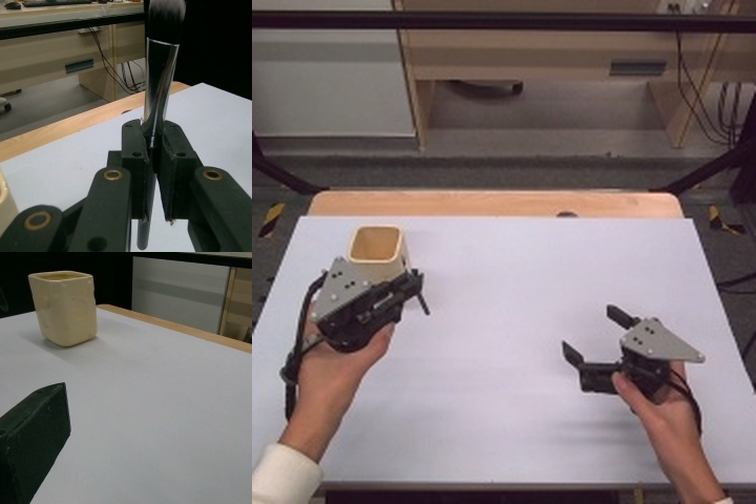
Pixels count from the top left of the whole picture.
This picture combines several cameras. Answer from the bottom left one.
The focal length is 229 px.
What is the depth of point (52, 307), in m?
0.352
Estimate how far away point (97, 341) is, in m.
0.420
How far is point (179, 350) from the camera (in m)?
0.398
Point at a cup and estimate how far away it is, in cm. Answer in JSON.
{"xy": [65, 307], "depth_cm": 35.5}
